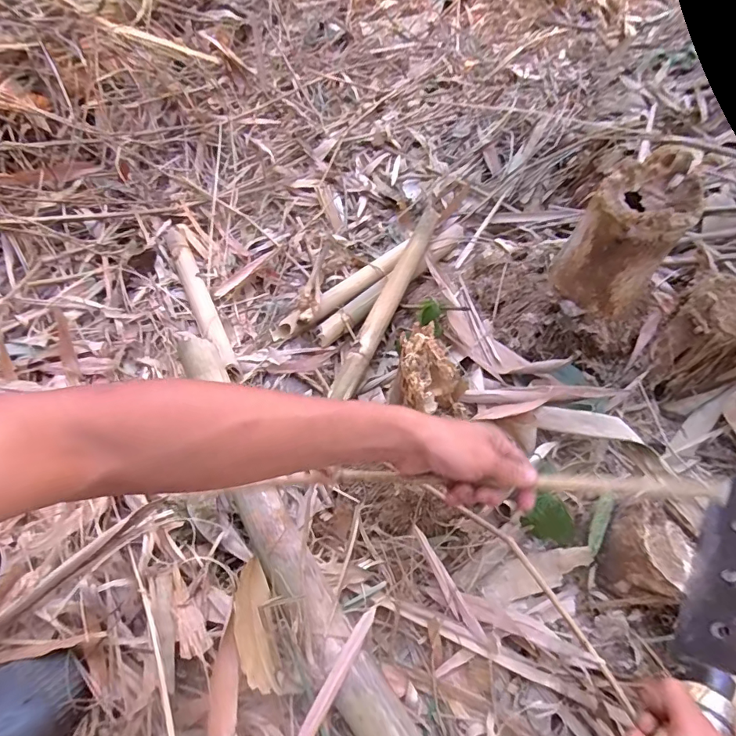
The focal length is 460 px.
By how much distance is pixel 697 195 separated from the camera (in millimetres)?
561

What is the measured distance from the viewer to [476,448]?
1.272 ft

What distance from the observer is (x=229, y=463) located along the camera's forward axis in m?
0.339

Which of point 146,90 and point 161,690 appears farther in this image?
point 146,90

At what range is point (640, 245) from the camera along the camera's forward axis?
55.7 centimetres

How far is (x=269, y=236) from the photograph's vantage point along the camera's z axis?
1014 mm

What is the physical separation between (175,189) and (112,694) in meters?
0.955

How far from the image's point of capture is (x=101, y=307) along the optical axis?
82.6 cm

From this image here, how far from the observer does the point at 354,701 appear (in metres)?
0.480

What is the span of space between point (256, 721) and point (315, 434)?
1.165ft

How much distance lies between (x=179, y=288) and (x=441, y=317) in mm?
519

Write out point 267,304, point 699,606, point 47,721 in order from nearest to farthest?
point 699,606 < point 47,721 < point 267,304

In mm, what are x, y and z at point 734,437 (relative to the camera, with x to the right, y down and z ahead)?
(493, 93, 619)

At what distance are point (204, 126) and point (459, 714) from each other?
4.154 feet

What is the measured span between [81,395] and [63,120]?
0.988m

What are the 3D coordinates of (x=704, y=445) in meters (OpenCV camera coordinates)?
(0.467, 0.107, 0.639)

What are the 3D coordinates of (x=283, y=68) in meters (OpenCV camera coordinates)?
(-0.260, -0.917, 1.407)

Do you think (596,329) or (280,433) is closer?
(280,433)

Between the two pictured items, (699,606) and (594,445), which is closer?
(699,606)

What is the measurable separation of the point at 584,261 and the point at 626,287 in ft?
0.226

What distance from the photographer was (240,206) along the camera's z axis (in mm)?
1048

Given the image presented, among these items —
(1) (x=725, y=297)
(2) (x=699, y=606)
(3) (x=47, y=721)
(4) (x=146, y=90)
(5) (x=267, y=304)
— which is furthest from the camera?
(4) (x=146, y=90)

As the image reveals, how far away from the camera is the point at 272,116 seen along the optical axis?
125.5cm
